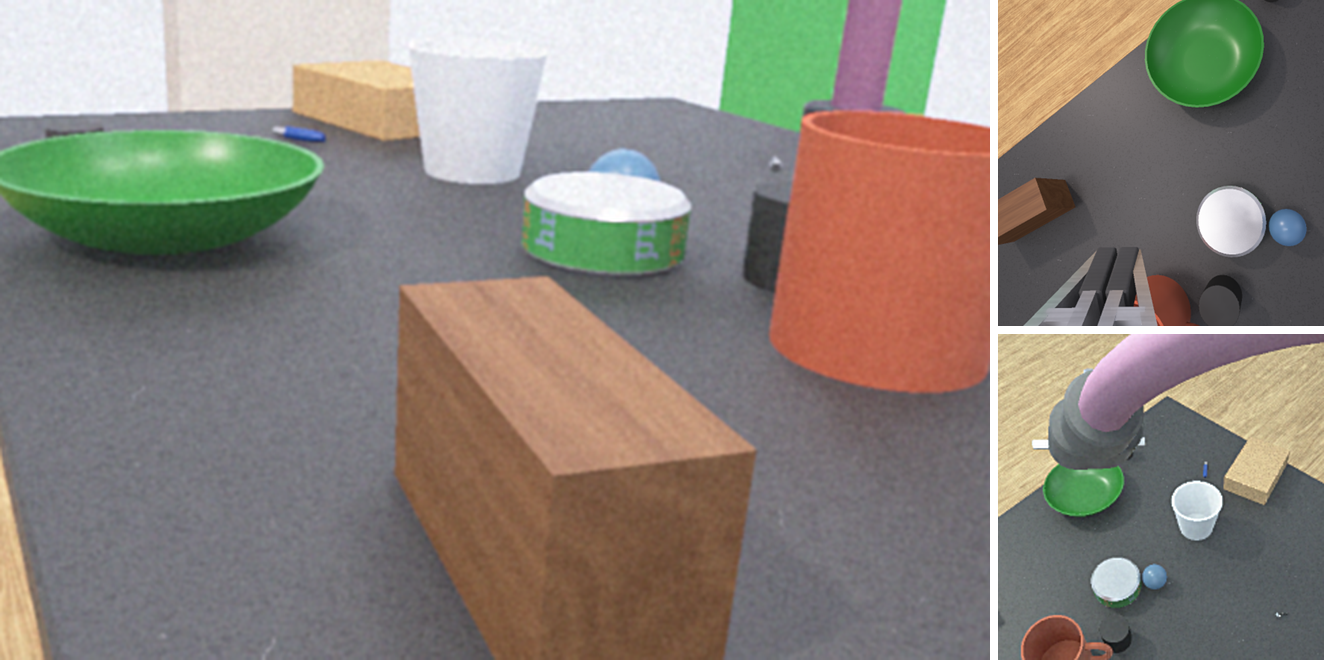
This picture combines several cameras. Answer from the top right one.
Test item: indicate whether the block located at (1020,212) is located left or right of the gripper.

Left.

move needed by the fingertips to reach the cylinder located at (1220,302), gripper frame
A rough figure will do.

Right: 5 cm, then down: 22 cm, then forward: 16 cm.

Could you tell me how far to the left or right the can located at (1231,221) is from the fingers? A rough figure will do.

Right: 7 cm.

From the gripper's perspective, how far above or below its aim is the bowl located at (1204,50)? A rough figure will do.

Up: 3 cm.

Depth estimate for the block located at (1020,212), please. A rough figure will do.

Approximately 39 cm.

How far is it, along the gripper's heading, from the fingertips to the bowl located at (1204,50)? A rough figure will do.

Approximately 38 cm.

